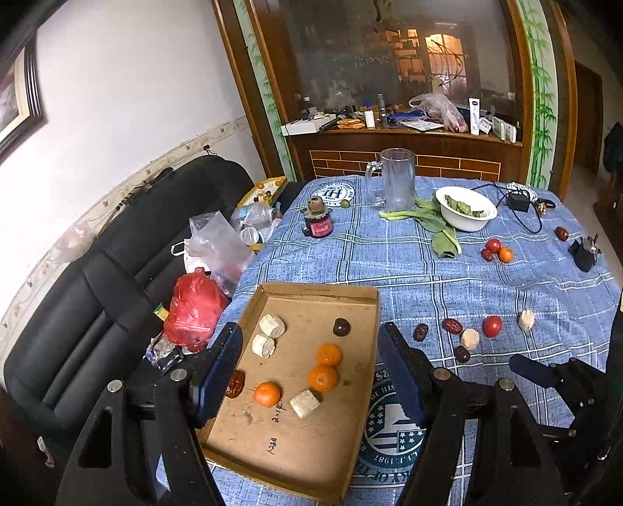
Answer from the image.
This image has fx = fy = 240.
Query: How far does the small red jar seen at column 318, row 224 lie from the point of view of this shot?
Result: 51.1 cm
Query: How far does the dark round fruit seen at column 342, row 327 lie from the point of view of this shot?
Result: 33.2 cm
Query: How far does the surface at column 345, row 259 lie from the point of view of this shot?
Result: 45.8 cm
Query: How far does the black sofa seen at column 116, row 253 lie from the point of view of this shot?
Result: 76.7 cm
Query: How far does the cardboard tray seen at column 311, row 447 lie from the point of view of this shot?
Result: 22.5 cm
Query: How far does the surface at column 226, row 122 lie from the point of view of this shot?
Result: 135.0 cm
